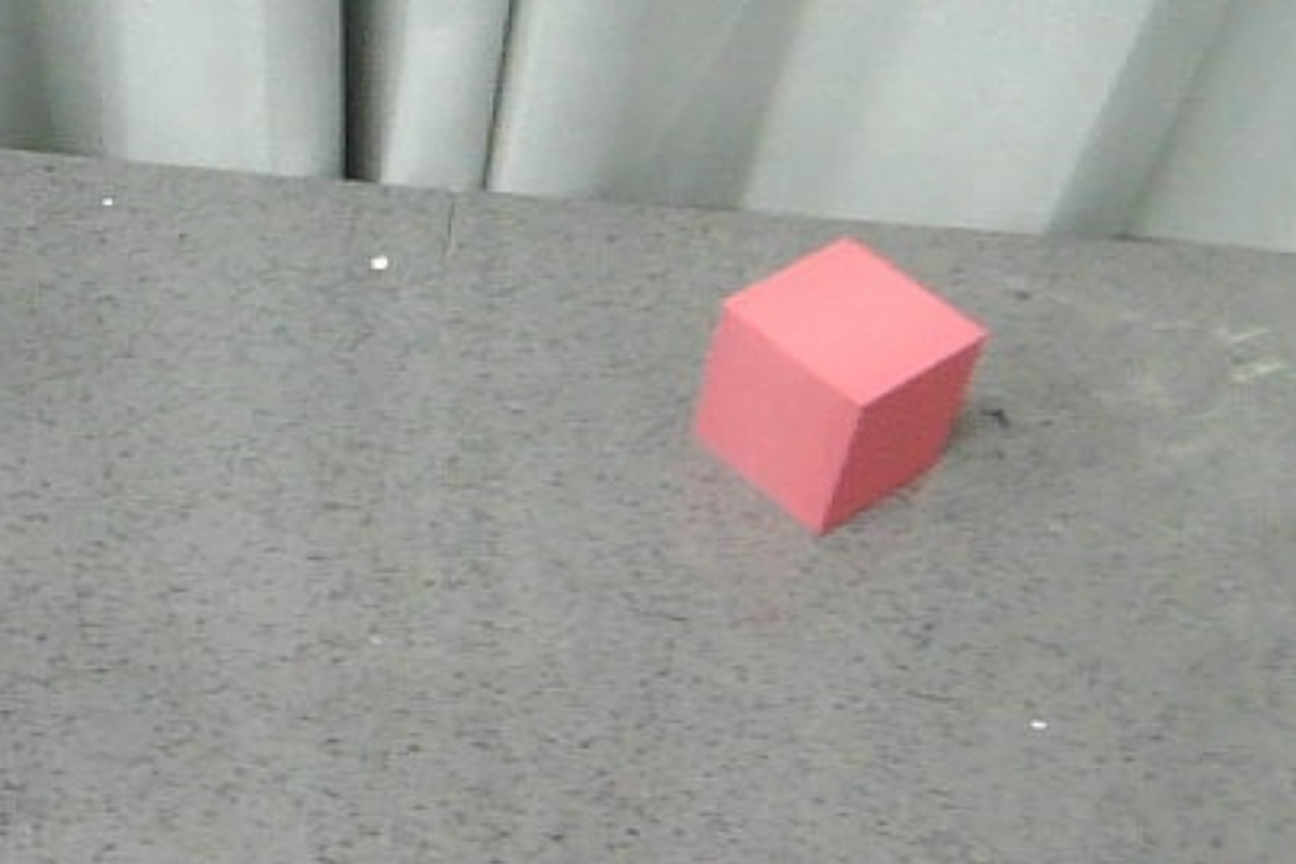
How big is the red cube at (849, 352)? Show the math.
True size ≈ 8.2 cm
Edge pixels: (759, 486), (901, 276)
Size in the image = √((901 − 759)² + (486 − 276)²) = 254 px
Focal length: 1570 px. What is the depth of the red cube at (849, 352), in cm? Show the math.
Distance from the camera = focal length × true size ÷ size in the image = 1570 × 8.2 ÷ 254 = 50.7 cm
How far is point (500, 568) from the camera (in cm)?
50.6
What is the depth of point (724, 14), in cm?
61.2
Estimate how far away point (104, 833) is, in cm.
43.2
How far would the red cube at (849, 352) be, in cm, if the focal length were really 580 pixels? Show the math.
Distance from the camera = focal length × true size ÷ size in the image = 580 × 8.2 ÷ 254 = 18.7 cm
